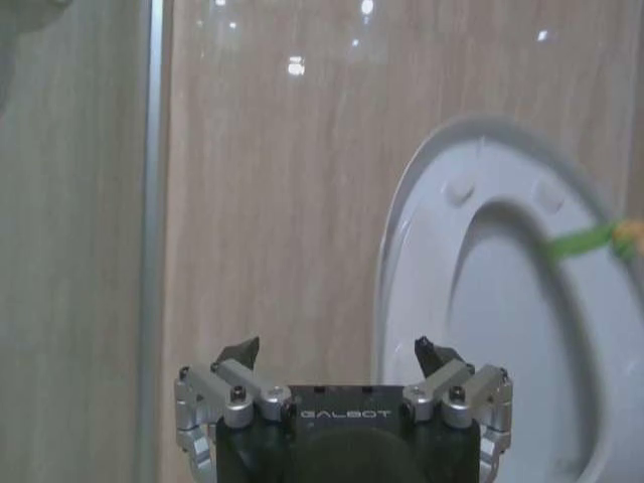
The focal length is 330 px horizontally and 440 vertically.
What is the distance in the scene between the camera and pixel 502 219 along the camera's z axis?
0.479 metres

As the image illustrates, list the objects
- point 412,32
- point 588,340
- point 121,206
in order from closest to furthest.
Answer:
point 588,340
point 121,206
point 412,32

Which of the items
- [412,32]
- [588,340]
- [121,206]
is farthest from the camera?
[412,32]

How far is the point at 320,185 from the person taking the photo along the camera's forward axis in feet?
2.312

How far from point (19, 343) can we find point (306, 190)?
0.616 m

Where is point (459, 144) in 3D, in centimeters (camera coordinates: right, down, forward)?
(21.5, -11.9, 51.7)

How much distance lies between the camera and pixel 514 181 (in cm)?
47.9

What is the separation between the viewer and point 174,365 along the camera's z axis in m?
0.658

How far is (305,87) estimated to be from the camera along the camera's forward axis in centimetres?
70.5

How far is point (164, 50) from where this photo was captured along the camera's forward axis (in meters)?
0.644

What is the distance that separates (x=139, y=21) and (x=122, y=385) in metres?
0.502

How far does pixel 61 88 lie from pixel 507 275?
821 millimetres

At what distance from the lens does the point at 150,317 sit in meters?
0.631

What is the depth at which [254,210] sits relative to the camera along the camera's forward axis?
68.5 cm

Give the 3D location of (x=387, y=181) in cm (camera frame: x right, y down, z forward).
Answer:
(14.2, -10.5, 72.4)

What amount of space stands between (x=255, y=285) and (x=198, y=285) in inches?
4.42

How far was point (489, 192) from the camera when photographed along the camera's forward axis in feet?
1.532

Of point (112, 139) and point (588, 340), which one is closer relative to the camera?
point (588, 340)

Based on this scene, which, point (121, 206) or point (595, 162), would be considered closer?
point (121, 206)

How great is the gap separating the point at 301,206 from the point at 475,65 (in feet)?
1.549

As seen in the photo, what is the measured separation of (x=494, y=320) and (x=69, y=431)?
706 millimetres

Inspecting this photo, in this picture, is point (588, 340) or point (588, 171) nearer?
point (588, 340)

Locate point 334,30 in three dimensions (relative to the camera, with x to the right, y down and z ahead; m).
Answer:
(0.025, -0.351, 0.715)
